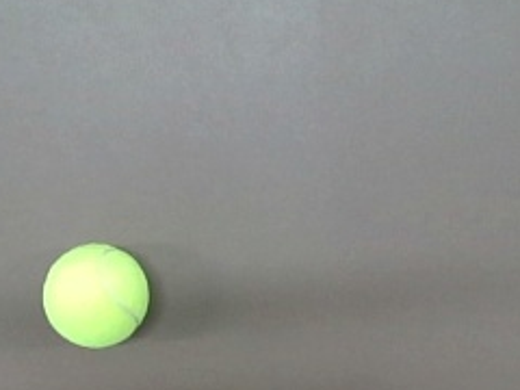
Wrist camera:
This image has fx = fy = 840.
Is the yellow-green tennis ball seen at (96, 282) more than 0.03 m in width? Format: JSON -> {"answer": true}
